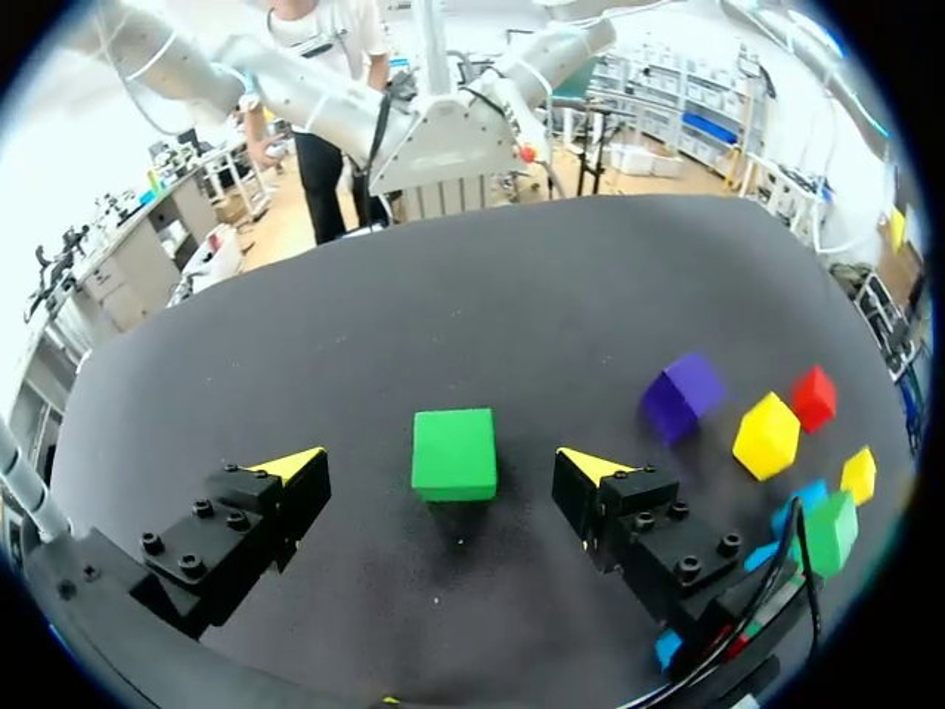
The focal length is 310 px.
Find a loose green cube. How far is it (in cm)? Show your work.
Location: (455, 452)
Endpoints: (411, 457), (495, 454)
Apparent size = sqrt((495 - 411)**2 + (457 - 454)**2) = 84 px
Actual size ~ 3.0 cm
Depth = focal length * actual size / apparent size = 310 * 3.0 / 84 = 11.1 cm
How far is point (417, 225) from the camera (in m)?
0.26
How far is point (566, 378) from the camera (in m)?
0.15
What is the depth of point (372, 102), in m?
0.39
